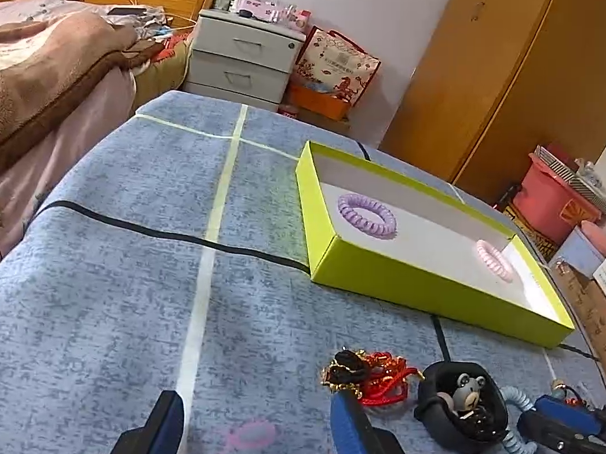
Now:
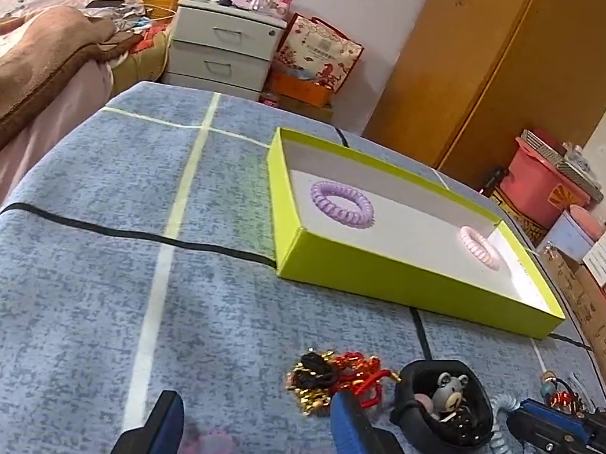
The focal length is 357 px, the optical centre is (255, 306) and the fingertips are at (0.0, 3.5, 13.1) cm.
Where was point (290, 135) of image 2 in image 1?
[318, 148]
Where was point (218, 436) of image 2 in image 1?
[261, 424]
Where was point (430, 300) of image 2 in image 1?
[449, 308]
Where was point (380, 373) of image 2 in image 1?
[406, 371]
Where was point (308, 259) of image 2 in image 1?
[340, 265]
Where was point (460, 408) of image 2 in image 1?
[477, 407]
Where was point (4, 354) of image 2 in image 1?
[53, 342]
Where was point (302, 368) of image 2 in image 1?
[337, 364]
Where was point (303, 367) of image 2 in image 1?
[339, 363]
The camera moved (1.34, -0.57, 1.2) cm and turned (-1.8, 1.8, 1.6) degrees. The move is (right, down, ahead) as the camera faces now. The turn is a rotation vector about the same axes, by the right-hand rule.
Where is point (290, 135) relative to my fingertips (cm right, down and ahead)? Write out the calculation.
Match in image 1: (318, 148)
Lens distortion: too large to triangulate
Estimated depth ≈ 27.0 cm
Right of the camera ≈ 2.9 cm
Down from the camera ≈ -14.2 cm
From the fingertips = (right, down, depth) - fingertips = (2.9, -14.2, 27.0) - (0.0, 3.5, 13.1) = (2.9, -17.7, 13.9) cm
Between the fingers? no
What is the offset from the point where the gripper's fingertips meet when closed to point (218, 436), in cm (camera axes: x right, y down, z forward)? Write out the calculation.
Match in image 1: (261, 424)
Lens distortion: small
Without the rotation = (261, 424) rotated by (1.8, -1.8, -1.6) degrees = (253, 412)
Shift in x = 253 - 218 = 35 px
Pixels from centre = 253 - 255 = -2 px
Depth = (focal length * move right - pixels from centre * move ahead) / shift = (357 * 1.34 - (-2) * 1.2) / 35 = (478.38 - (-2.4)) / 35 = 480.78 / 35 = 13.7 cm
Right of the camera ≈ -1.5 cm
Down from the camera ≈ 5.2 cm
From the fingertips = (right, down, depth) - fingertips = (-1.5, 5.2, 13.7) - (0.0, 3.5, 13.1) = (-1.5, 1.7, 0.6) cm
Between the fingers? no
